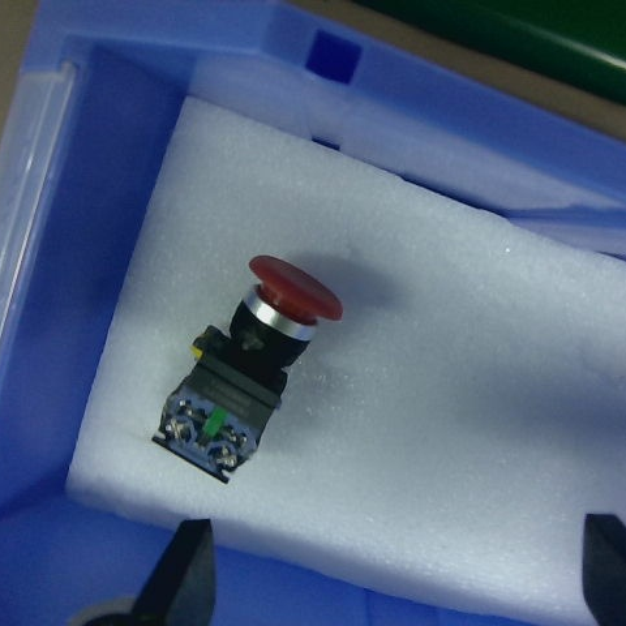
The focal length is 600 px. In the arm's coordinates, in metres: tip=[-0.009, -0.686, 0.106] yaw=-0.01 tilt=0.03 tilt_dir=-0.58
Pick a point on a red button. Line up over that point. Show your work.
Red button: at (288, 290)
Spot straight below the gripper: (371, 424)
Gap right in the image: about -0.030 m
Gap up in the image: about 0.060 m
Image right, in the arm's axes = (cos(yaw), sin(yaw)) = (cos(-0.01), sin(-0.01)) = (1.000, -0.010)
Image up, in the arm's axes = (-sin(yaw), cos(yaw)) = (0.010, 1.000)
Move = gap right * image right + gap up * image up = -0.030 * (1.000, -0.010) + 0.060 * (0.010, 1.000) = (-0.029, 0.060) m
New position = tip + move = (-0.009, -0.686) + (-0.029, 0.060) = (-0.038, -0.626) m
Distance to move = sqrt((-0.029)^2 + 0.060^2) = 0.067 m
Lined up already (within 0.02 m)? 0.067 >= 0.02, so no
